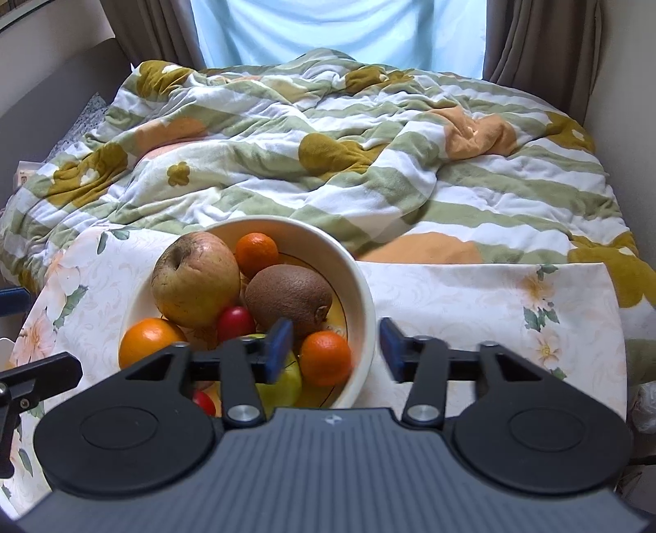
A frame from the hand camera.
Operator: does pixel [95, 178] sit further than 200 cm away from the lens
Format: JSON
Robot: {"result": false}
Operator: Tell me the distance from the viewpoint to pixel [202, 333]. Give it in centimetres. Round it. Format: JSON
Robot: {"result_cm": 20}
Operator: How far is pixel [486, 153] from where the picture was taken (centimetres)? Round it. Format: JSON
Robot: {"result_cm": 62}
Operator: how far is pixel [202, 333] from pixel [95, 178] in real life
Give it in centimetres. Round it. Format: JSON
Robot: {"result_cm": 88}
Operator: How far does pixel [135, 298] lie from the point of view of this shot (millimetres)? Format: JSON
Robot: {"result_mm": 215}
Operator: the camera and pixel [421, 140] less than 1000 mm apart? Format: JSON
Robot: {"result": true}
